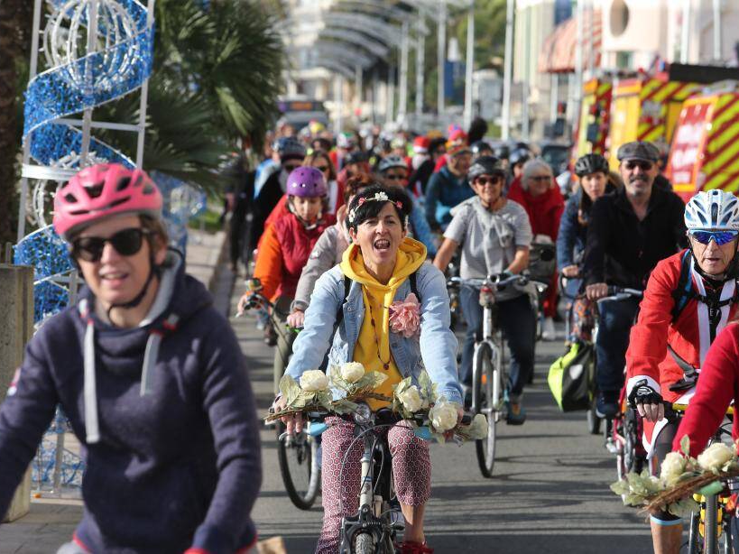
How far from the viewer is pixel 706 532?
9147mm

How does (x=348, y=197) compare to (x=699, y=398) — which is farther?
(x=348, y=197)

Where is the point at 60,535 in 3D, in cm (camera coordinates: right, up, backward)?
(-140, -117, -1395)

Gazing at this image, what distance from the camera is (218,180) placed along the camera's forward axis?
1009 inches

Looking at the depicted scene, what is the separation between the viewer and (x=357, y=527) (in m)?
10.5

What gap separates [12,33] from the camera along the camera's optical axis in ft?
67.1

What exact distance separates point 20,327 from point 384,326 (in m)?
2.98

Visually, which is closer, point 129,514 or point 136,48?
point 129,514

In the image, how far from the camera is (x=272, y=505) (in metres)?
16.4

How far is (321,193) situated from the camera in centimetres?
1822

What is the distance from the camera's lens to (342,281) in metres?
11.9

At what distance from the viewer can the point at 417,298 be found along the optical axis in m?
11.9

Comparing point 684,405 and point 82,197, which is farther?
point 684,405

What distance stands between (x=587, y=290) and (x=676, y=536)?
21.4ft

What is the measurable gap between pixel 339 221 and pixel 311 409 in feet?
17.0

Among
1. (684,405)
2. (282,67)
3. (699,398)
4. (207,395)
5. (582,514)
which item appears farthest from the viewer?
(282,67)

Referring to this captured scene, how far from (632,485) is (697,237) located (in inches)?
136

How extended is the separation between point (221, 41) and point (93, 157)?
17283 millimetres

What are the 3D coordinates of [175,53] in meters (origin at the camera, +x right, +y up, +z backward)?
(-2.11, 2.42, -33.38)

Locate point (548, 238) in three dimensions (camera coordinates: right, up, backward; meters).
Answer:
(1.44, 0.31, -24.84)

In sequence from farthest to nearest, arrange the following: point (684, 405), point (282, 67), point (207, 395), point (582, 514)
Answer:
point (282, 67), point (582, 514), point (684, 405), point (207, 395)

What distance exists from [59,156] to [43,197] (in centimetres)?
215

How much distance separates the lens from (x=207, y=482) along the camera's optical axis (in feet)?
22.2
